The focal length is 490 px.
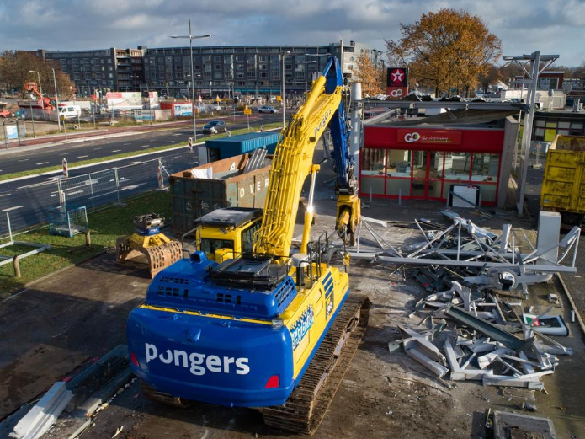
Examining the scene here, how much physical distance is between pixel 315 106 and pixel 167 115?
66378mm

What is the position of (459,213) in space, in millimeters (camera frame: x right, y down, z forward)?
(7412, -265, 21564)

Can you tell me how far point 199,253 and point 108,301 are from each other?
5.98m

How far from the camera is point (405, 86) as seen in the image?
28.3m

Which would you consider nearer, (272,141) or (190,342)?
(190,342)

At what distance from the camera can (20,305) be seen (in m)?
13.2

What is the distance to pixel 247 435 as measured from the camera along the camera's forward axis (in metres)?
8.34

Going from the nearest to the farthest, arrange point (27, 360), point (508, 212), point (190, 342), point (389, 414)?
point (190, 342) < point (389, 414) < point (27, 360) < point (508, 212)

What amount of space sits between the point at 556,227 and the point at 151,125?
61.8m

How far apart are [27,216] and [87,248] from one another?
6.34 metres

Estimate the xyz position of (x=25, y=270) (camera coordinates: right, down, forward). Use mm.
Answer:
(-8289, 1566, 15427)

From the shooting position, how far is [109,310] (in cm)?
1293

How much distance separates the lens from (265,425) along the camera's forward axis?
8.46 meters

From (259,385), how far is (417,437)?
9.69 ft

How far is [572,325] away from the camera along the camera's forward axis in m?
12.0

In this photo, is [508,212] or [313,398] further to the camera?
[508,212]

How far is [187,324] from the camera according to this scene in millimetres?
7525

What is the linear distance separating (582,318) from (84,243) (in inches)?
632

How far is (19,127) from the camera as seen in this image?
51041mm

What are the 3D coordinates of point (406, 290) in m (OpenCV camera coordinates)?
(3.31, 2.04, 14.10)

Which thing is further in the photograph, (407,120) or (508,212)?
(407,120)

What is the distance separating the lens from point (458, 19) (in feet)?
153

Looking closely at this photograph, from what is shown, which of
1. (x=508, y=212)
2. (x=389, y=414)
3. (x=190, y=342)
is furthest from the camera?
(x=508, y=212)
